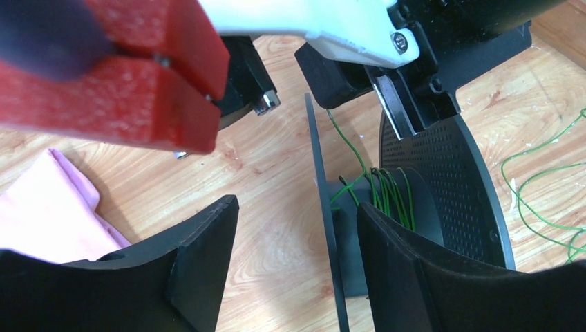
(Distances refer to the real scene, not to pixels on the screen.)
**Question:** How far is the point at (287, 82) located from the point at (408, 110)? Answer in a sentence.
**Answer:** The point at (408, 110) lies at a distance from the point at (287, 82) of about 26.2 cm.

**Question:** What's the distance to the point at (285, 303) from the camera position? Answer in a sentence.
**Answer:** The point at (285, 303) appears at a camera distance of 30.2 cm.

**Question:** Using depth, how far is the point at (118, 113) from the point at (70, 190)? Answer in a sentence.
**Answer:** Taking depth into account, the point at (118, 113) and the point at (70, 190) are 33.1 cm apart.

**Question:** Estimate the true distance between the point at (445, 184) and the point at (285, 303). Answer in a sentence.
**Answer:** The real-world distance between the point at (445, 184) and the point at (285, 303) is approximately 21.7 cm.

**Question:** Let me know the depth of the point at (408, 110). Answer in a sentence.
**Answer:** The distance from the camera to the point at (408, 110) is 8.1 cm.

